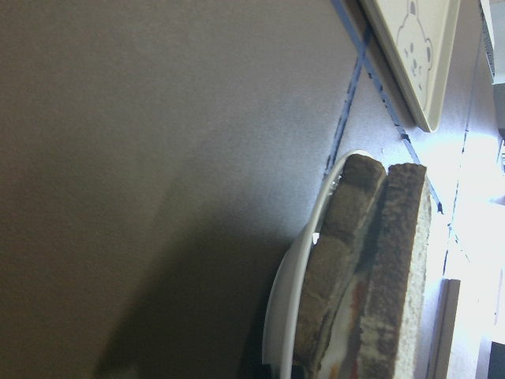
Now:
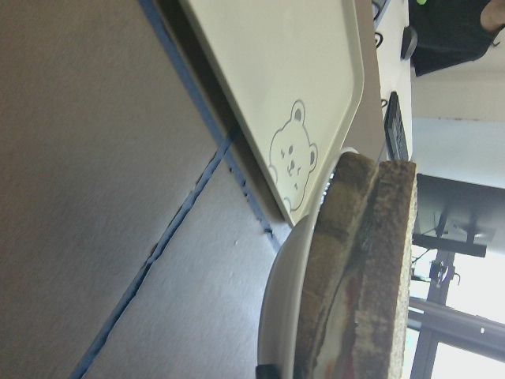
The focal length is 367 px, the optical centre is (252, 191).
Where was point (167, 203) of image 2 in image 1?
[331, 115]
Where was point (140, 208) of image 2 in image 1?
[313, 121]
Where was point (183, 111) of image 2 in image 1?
[328, 18]
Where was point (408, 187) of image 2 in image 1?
moved
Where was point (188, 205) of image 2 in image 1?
[345, 115]
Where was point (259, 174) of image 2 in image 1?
[391, 78]
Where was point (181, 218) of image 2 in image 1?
[342, 129]
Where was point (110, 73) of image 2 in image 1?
out of view
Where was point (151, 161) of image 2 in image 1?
[314, 73]
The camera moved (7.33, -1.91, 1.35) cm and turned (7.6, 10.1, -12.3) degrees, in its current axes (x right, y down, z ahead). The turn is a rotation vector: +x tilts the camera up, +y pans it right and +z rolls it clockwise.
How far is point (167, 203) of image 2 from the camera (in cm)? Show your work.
In image 1: (331, 115)
Lens distortion: small
Corrected for the turn = (331, 115) rotated by (-7.6, -10.1, 12.3) degrees = (273, 177)
Parallax in x = 273 - 167 = 106 px
Pixels from centre = 273 - 252 = 21 px
Depth = (focal length · move right - pixels from centre · move ahead) / parallax = (367 · 7.33 - 21 · 1.35) / 106 = (2690.11 - 28.35) / 106 = 2661.76 / 106 = 25.1 cm
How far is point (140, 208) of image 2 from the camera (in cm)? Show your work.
In image 1: (313, 121)
Lens distortion: small
Corrected for the turn = (313, 121) rotated by (-7.6, -10.1, 12.3) degrees = (256, 178)
Parallax in x = 256 - 140 = 116 px
Pixels from centre = 256 - 252 = 4 px
Depth = (focal length · move right - pixels from centre · move ahead) / parallax = (367 · 7.33 - 4 · 1.35) / 116 = (2690.11 - 5.4) / 116 = 2684.71 / 116 = 23.1 cm
